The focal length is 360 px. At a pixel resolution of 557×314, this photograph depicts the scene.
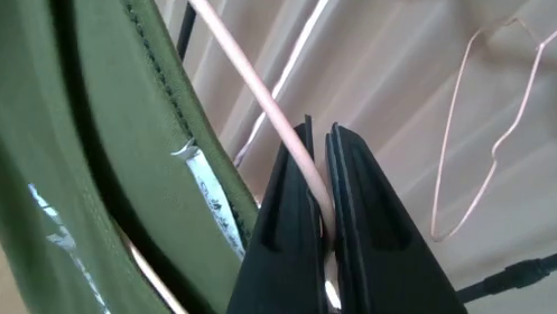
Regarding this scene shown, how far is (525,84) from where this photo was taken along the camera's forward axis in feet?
1.90

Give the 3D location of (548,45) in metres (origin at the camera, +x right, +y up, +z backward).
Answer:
(0.418, 0.173, -0.532)

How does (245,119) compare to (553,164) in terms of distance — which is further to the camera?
(245,119)

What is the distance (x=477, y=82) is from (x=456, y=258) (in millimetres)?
443

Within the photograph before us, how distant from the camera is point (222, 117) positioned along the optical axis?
1105 mm

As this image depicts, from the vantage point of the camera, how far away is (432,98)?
681mm

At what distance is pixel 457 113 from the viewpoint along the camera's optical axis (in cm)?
66.8

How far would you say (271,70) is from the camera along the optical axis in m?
0.87

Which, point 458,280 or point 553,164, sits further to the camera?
point 458,280

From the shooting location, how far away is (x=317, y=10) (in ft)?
2.34

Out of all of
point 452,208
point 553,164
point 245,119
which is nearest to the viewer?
point 553,164

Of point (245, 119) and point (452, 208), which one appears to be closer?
point (452, 208)

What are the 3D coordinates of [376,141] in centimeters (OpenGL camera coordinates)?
(22.3, 3.4, -81.4)

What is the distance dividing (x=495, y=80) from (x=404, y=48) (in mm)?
167

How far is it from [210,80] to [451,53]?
659mm

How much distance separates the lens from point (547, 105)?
0.57 metres

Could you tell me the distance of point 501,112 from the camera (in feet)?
2.03

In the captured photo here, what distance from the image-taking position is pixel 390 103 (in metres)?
0.74

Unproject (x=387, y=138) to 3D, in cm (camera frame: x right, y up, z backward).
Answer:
(24.2, 4.1, -79.2)

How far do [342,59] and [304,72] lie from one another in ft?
0.35

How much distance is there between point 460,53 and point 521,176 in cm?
26.1

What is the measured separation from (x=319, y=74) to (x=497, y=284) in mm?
521

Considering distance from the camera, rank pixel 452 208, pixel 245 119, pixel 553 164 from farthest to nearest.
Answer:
1. pixel 245 119
2. pixel 452 208
3. pixel 553 164
